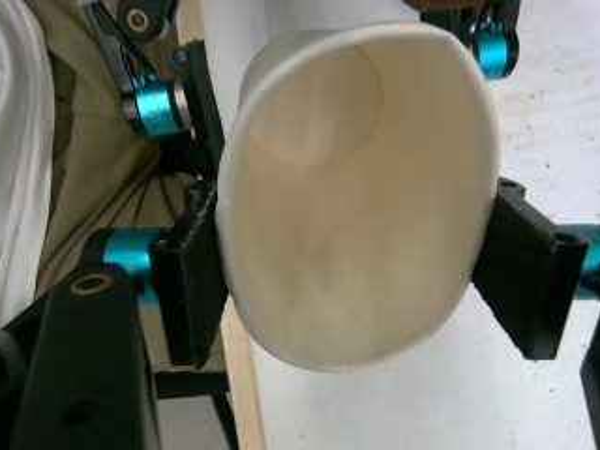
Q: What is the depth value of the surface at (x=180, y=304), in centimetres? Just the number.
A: 7.7
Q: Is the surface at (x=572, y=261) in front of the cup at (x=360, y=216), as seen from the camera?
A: yep
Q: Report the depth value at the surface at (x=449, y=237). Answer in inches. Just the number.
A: 4.1
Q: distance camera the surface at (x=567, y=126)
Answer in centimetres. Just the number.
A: 25.2
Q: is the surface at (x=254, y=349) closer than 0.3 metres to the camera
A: yep
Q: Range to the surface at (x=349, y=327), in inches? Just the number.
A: 4.2
